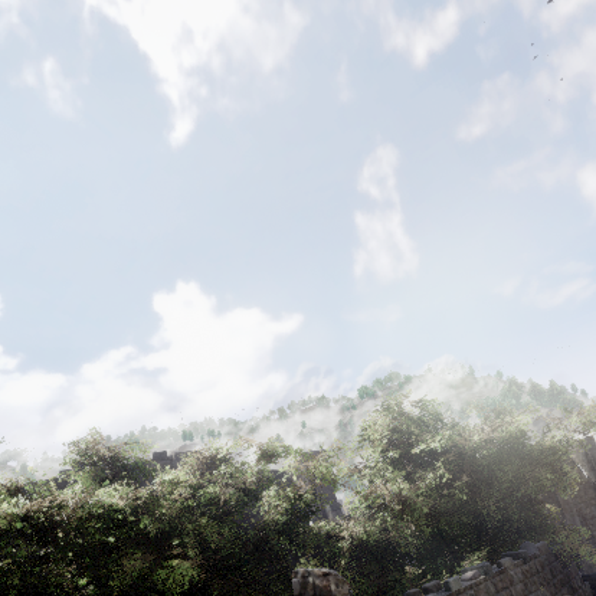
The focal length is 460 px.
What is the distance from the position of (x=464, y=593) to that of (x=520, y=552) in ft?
13.0

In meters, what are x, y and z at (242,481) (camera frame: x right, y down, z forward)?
(-1.73, 6.14, 14.84)

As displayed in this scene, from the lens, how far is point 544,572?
45.7 ft

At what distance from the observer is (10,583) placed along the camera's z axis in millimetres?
8949

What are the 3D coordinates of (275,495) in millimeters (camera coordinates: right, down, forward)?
(-561, 5663, 12598)

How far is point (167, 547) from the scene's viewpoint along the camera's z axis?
999 centimetres

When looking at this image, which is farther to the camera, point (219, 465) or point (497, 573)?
point (219, 465)

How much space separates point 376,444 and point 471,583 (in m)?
6.68

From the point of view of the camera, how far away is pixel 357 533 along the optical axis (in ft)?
54.6

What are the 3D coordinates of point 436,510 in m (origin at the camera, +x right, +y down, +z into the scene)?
(5.22, 8.00, 16.01)

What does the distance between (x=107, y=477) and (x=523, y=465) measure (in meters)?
13.7

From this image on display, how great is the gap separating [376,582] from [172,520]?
805 cm

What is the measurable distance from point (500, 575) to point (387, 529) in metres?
5.56

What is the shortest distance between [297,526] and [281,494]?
176 centimetres

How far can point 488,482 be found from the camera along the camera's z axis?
51.7ft

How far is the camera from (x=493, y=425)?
14868 millimetres

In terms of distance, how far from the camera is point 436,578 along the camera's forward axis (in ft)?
51.8

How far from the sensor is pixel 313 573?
8.92 m

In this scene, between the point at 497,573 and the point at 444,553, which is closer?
the point at 497,573

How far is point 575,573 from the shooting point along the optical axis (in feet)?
49.4
